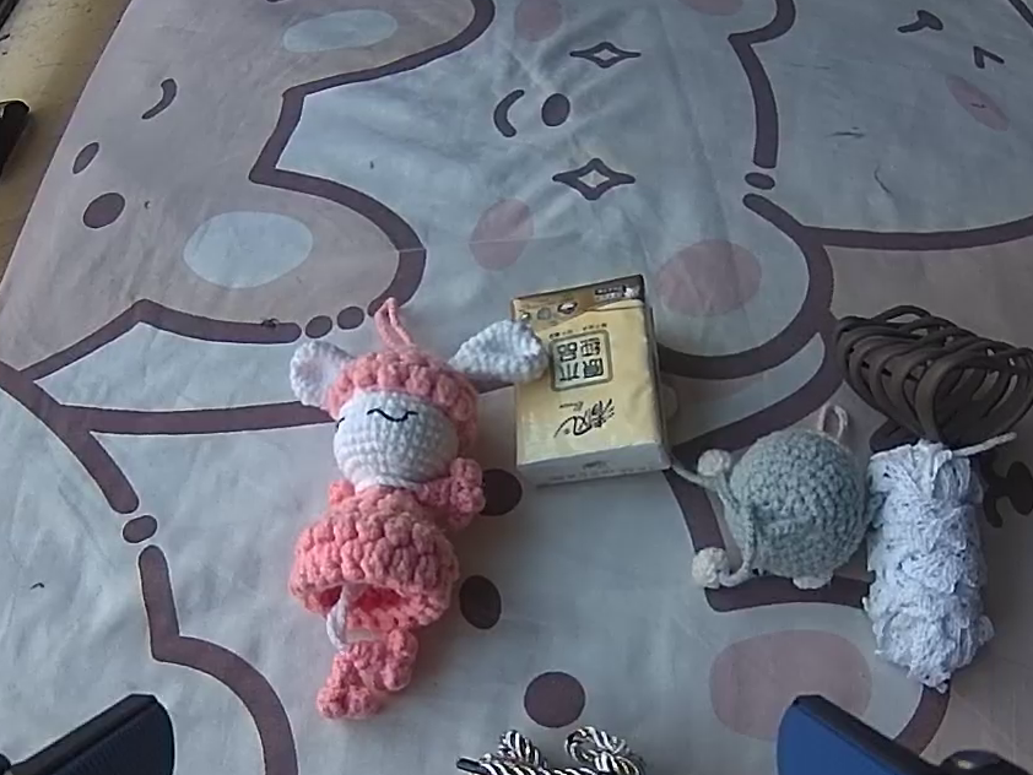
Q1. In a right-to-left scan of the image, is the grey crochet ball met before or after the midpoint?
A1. before

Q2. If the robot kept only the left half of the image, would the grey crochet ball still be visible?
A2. no

